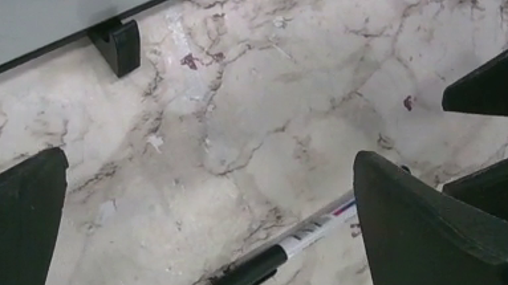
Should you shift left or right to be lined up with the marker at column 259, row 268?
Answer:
Right
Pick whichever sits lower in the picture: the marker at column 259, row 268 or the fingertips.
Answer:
The marker at column 259, row 268
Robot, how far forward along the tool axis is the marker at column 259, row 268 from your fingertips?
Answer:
24 millimetres
